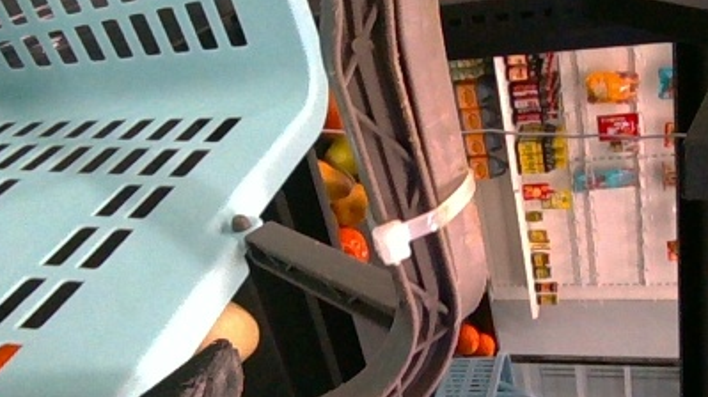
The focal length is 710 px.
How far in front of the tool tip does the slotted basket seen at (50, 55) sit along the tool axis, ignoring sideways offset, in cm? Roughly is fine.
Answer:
26 centimeters
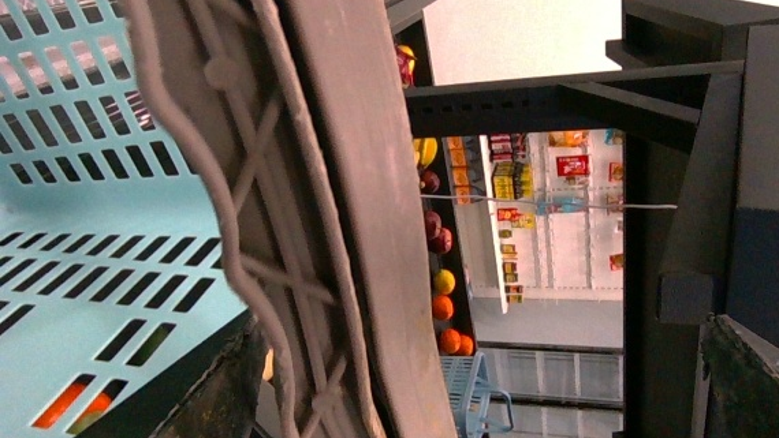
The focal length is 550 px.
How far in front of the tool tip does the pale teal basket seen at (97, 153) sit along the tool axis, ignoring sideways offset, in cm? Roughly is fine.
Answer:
19 centimeters
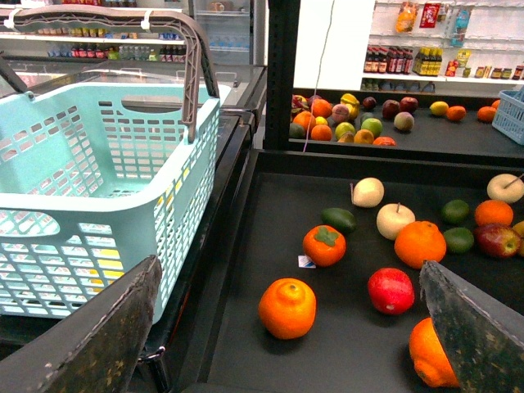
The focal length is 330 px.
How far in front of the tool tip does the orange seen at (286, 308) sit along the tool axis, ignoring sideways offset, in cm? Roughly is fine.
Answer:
26 centimeters
